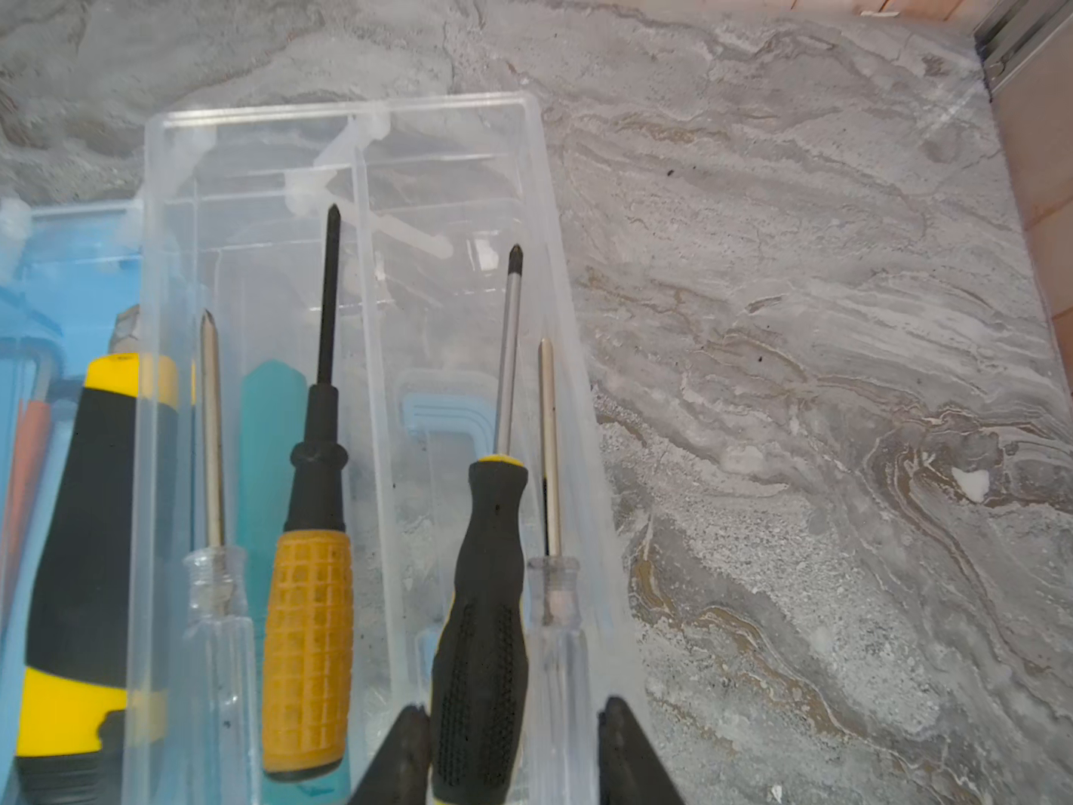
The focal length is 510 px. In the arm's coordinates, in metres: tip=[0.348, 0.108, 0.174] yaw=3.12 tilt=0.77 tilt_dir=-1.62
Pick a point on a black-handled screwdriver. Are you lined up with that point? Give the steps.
Black-handled screwdriver: pixel (480, 627)
Going straight down, the gripper lands at: (495, 706)
Gap right in the image ≈ -0.004 m
Gap up in the image ≈ 0.017 m
Image right, in the arm's axes = (cos(yaw), sin(yaw)) = (cos(3.12), sin(3.12)) = (-1.000, 0.022)
Image up, in the arm's axes = (-sin(yaw), cos(yaw)) = (-0.022, -1.000)
Move = gap right * image right + gap up * image up = -0.004 * (-1.000, 0.022) + 0.017 * (-0.022, -1.000) = (0.004, -0.017) m
Target = tip + move = (0.348, 0.108) + (0.004, -0.017) = (0.352, 0.091) m
Length of the move = sqrt(0.004^2 + (-0.017)^2) = 0.017 m
Lined up (within 0.02 m)? 0.017 < 0.02, so yes
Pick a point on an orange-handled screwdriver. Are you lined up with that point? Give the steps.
Orange-handled screwdriver: pixel (308, 652)
Going straight down, the gripper lands at: (495, 706)
Gap right in the image ≈ -0.046 m
Gap up in the image ≈ 0.012 m
Image right, in the arm's axes = (cos(yaw), sin(yaw)) = (cos(3.12), sin(3.12)) = (-1.000, 0.022)
Image up, in the arm's axes = (-sin(yaw), cos(yaw)) = (-0.022, -1.000)
Move = gap right * image right + gap up * image up = -0.046 * (-1.000, 0.022) + 0.012 * (-0.022, -1.000) = (0.046, -0.013) m
Target = tip + move = (0.348, 0.108) + (0.046, -0.013) = (0.394, 0.095) m
Length of the move = sqrt(0.046^2 + (-0.013)^2) = 0.048 m
Lined up (within 0.02 m)? 0.048 >= 0.02, so no
